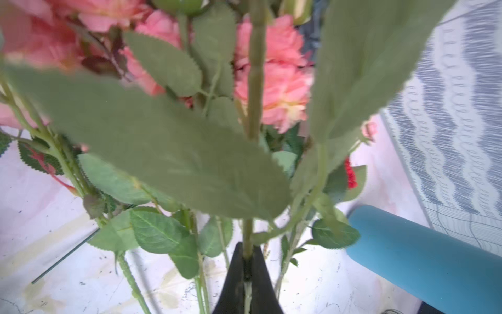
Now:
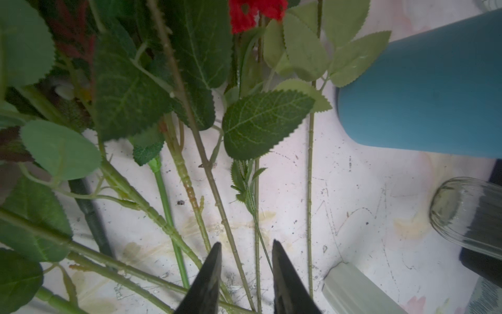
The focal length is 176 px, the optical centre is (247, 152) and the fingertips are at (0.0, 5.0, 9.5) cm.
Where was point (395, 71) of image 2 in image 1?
[385, 230]
